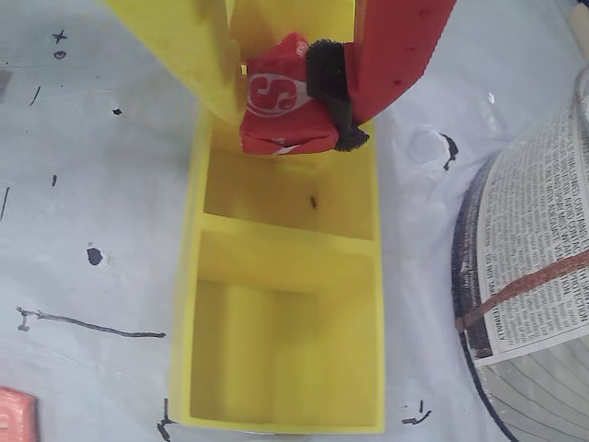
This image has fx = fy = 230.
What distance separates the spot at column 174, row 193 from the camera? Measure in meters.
approximately 0.189 m

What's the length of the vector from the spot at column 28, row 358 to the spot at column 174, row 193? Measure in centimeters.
approximately 14.5 cm

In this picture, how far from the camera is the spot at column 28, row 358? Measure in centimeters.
approximately 14.6 cm

